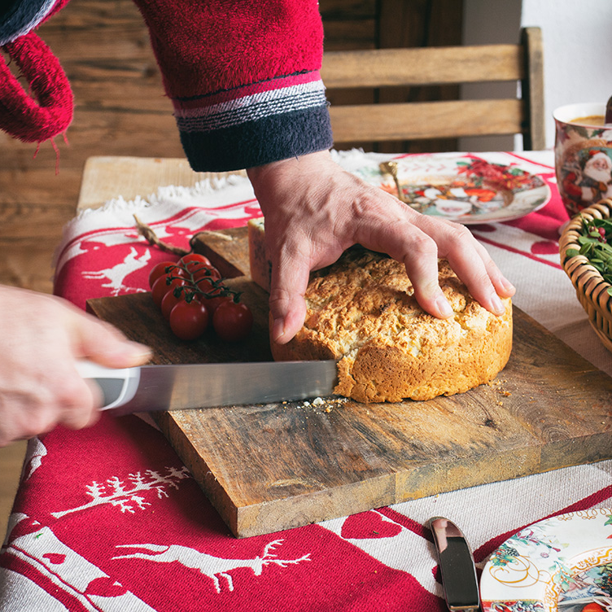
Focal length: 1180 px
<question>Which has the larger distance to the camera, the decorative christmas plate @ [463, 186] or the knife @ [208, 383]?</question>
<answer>the decorative christmas plate</answer>
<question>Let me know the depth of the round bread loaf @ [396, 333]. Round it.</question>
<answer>about 79 centimetres</answer>
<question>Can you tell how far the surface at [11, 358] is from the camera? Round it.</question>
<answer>about 63 centimetres</answer>
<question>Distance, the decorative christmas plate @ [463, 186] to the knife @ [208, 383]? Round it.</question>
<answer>about 48 centimetres</answer>
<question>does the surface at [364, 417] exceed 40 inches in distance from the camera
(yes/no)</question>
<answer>no</answer>
